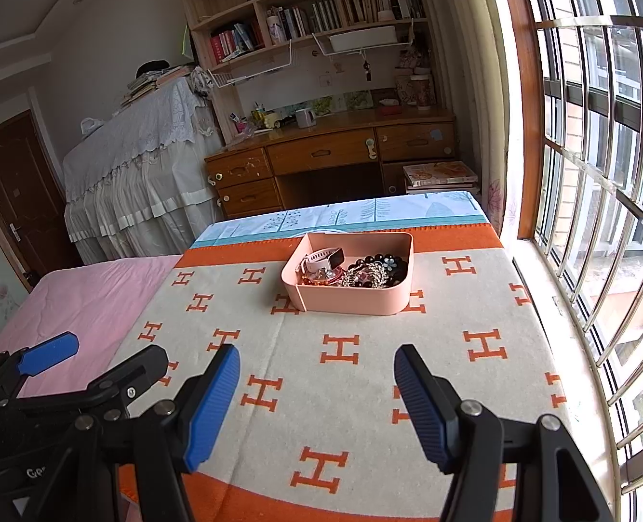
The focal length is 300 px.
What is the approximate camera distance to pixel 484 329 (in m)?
0.31

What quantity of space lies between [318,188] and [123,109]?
1.43 m

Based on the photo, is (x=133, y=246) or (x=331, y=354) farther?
(x=133, y=246)

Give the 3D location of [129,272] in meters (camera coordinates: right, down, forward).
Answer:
(-0.730, 0.039, 0.951)

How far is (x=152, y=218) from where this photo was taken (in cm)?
149.6

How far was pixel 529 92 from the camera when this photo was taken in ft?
2.09

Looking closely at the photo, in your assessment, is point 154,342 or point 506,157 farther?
point 506,157

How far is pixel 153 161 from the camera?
1357 millimetres

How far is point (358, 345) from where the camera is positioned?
1.120 ft

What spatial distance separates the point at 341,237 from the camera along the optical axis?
47.3cm

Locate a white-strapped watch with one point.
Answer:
(323, 259)

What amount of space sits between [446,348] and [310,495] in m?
0.21

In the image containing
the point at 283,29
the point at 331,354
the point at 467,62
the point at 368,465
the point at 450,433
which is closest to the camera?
the point at 450,433

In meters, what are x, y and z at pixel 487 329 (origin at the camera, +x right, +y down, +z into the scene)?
(0.200, 0.081, 0.308)

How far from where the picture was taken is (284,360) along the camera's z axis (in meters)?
0.35

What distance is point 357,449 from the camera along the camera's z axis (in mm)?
238

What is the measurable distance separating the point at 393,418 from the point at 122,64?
92.00 inches

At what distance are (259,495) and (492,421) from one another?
256 mm
